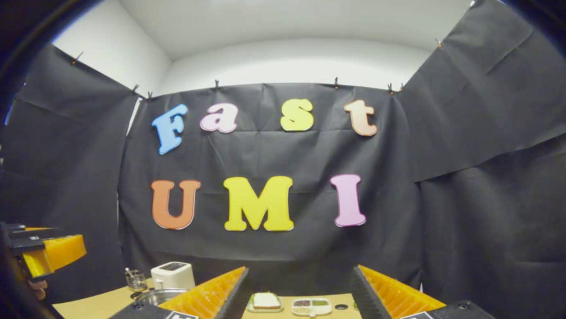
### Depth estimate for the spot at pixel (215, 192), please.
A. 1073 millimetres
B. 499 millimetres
A

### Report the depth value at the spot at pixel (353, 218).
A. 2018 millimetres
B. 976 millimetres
B

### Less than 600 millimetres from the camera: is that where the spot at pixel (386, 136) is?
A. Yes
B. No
B

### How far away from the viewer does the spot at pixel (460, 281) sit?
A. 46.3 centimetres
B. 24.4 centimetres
A

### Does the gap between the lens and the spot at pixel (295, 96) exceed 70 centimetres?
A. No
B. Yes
B

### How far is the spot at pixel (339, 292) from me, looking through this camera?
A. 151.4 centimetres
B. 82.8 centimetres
B

